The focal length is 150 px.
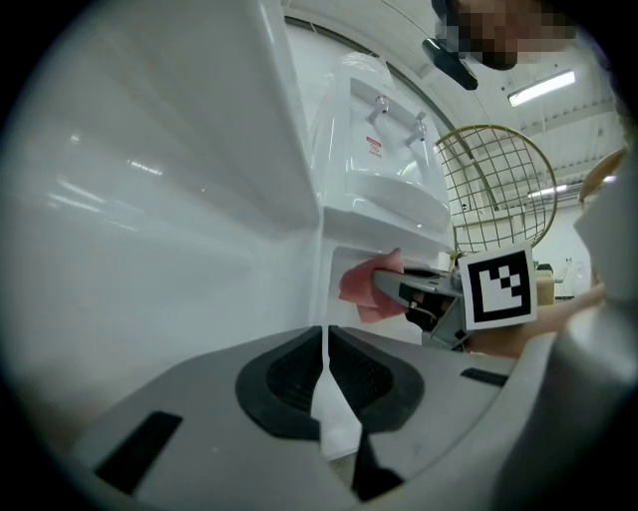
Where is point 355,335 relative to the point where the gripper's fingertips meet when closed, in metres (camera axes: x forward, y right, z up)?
(-0.020, 0.015, -0.001)

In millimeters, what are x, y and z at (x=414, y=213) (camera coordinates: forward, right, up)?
(186, 130, 56)

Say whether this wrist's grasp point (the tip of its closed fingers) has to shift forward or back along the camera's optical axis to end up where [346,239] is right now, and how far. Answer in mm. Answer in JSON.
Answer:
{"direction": "forward", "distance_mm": 94}

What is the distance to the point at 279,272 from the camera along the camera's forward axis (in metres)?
0.132

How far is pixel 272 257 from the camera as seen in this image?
0.428ft

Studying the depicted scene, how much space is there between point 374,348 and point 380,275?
5.63 inches

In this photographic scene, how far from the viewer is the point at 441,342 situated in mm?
108

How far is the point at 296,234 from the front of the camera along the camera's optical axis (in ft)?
0.460

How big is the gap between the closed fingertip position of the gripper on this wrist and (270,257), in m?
0.075

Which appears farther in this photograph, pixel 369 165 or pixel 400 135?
pixel 400 135

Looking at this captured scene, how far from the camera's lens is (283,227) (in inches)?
5.12

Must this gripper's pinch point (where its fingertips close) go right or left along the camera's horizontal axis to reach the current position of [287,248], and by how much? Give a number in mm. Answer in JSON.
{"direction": "left", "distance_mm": 38}

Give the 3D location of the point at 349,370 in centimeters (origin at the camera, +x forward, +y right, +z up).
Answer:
(7.9, 1.8, -7.3)

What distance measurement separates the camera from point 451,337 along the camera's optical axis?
9.9cm

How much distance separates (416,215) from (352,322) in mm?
308

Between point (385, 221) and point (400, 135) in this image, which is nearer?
point (385, 221)

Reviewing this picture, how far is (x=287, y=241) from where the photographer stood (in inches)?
5.38

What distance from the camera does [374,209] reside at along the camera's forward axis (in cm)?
17.0

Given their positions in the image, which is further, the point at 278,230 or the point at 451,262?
the point at 451,262

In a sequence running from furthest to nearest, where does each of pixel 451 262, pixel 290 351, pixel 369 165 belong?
1. pixel 451 262
2. pixel 369 165
3. pixel 290 351

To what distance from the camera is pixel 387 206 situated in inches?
6.92

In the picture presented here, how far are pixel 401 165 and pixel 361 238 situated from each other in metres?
0.191

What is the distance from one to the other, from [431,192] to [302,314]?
0.225m

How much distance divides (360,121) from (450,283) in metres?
0.316

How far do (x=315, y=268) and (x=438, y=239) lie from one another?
0.221 meters

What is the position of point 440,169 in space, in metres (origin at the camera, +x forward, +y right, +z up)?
(0.282, 0.293, 0.207)

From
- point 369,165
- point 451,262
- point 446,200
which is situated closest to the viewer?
point 369,165
